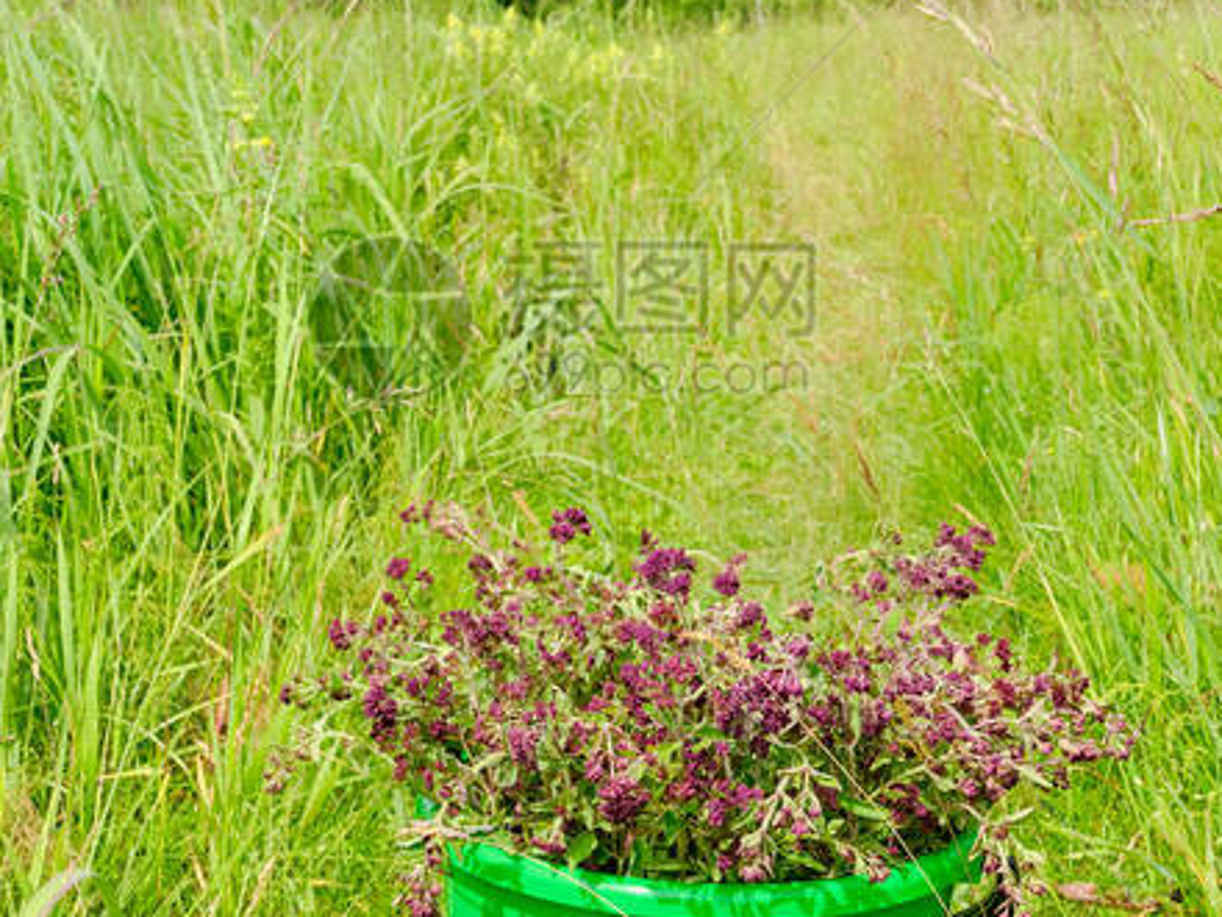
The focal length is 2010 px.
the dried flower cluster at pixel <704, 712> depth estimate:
1.15 m
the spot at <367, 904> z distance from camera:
1.46 m
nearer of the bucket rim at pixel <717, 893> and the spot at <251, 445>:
the bucket rim at pixel <717, 893>
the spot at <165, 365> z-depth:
1.70 m
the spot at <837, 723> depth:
1.12 m
